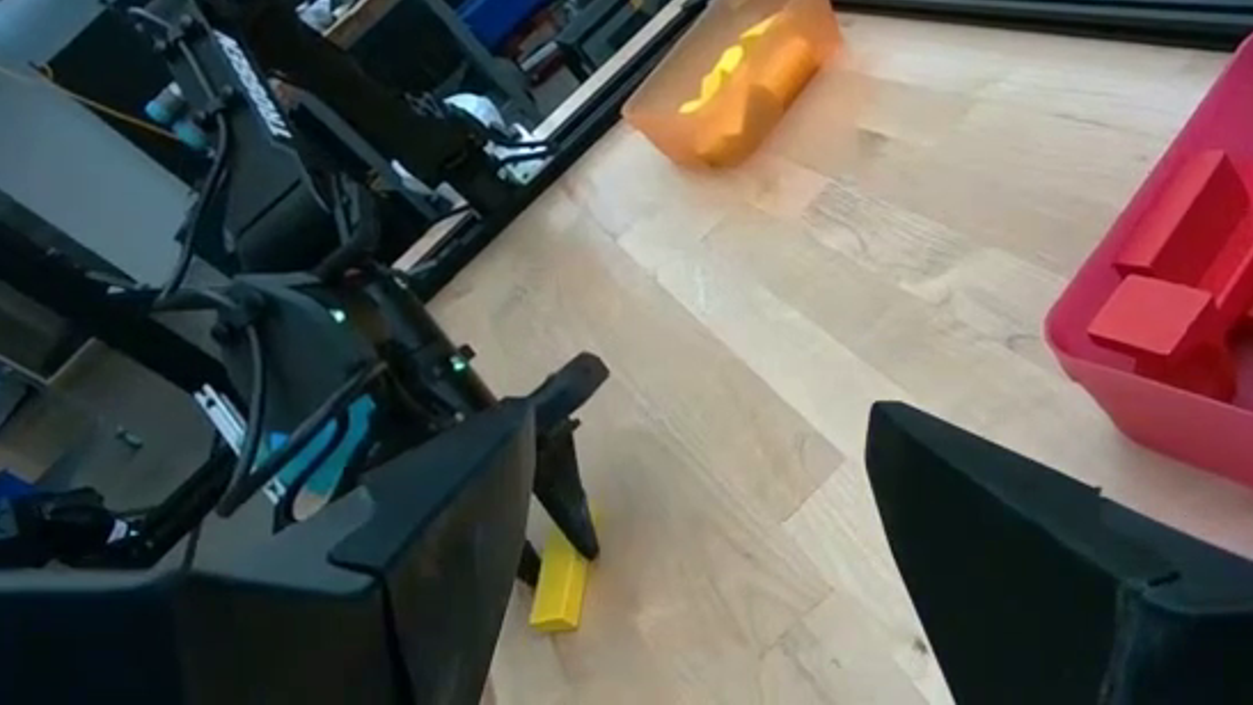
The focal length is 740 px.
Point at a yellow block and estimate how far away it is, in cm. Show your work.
Position in the image: (562, 564)
Edges: (552, 630), (568, 542)
Size in the image = √((568 - 552)² + (630 - 542)²) = 89 px
Physical size ≈ 5.0 cm
Depth = focal length × physical size / size in the image = 740 × 5.0 / 89 = 41.6 cm
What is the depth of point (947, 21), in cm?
57.1
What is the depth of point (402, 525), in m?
0.065
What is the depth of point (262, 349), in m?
0.349
